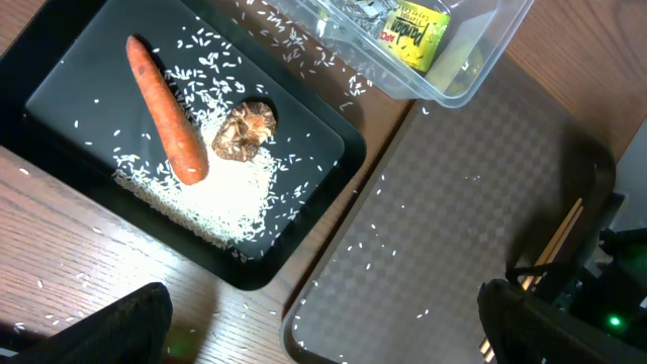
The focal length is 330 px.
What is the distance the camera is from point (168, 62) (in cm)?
29.4

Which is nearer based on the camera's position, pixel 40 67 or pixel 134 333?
pixel 134 333

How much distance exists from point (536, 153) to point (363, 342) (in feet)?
1.022

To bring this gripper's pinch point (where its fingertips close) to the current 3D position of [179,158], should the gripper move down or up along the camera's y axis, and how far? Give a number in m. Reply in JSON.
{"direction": "up", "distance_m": 0.055}

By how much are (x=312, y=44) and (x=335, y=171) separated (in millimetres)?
128

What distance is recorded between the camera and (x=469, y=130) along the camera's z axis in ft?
1.227

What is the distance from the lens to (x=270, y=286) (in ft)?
1.166

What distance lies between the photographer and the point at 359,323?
1.260 ft

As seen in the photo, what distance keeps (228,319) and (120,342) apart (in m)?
0.305

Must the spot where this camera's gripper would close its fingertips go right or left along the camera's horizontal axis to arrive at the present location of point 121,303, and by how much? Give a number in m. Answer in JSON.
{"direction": "left", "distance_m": 0.047}

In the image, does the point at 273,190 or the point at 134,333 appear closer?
the point at 134,333

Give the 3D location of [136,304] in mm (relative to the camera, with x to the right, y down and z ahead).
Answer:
(-46, 30, 79)

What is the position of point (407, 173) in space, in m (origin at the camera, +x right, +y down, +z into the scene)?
(0.091, -0.010, 0.366)

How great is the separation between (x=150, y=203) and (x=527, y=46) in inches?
17.42

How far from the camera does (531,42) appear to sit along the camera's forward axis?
37.7 cm

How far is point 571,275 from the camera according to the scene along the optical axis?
32.1 cm

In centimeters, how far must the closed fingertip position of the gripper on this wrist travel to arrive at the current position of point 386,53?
20.4

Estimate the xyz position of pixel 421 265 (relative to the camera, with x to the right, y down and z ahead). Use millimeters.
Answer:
(113, 98, 389)

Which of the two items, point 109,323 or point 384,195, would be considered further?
point 384,195

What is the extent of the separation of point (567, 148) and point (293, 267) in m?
0.370

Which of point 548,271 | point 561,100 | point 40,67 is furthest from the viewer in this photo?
point 561,100

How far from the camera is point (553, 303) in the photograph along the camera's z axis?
12.55 inches

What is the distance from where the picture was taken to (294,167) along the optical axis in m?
0.336

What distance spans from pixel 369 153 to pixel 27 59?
0.993ft

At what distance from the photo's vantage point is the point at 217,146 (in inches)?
11.73

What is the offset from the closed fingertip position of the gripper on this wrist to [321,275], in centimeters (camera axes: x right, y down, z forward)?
(-0.4, 6.9, 26.8)

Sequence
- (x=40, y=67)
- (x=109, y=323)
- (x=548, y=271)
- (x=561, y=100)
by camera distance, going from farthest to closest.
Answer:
(x=561, y=100) > (x=548, y=271) > (x=40, y=67) > (x=109, y=323)
